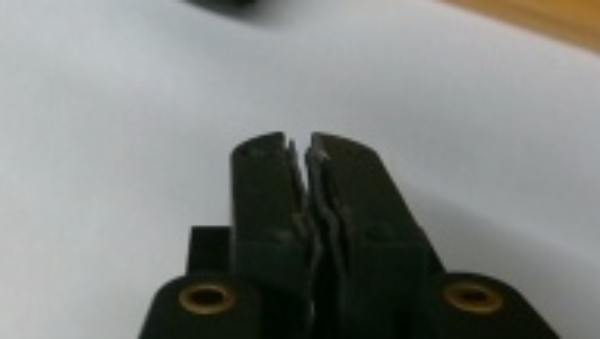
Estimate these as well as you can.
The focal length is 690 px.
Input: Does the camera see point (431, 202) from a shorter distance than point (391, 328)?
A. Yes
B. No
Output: B.
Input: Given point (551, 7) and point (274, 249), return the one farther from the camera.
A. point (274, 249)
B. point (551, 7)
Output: B.
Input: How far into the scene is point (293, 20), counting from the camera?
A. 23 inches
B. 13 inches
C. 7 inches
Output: C.
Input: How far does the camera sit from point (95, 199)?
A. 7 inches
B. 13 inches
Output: A.
